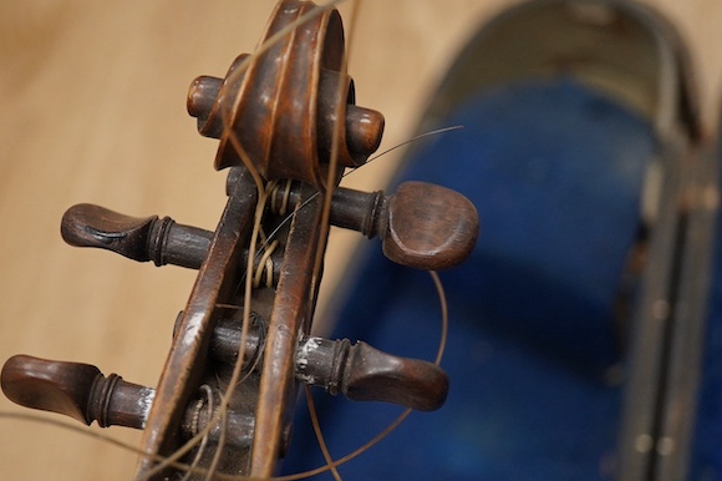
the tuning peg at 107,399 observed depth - 27.6 cm.
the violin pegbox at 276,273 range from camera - 28.8 cm.
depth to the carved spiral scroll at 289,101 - 25.8 cm.
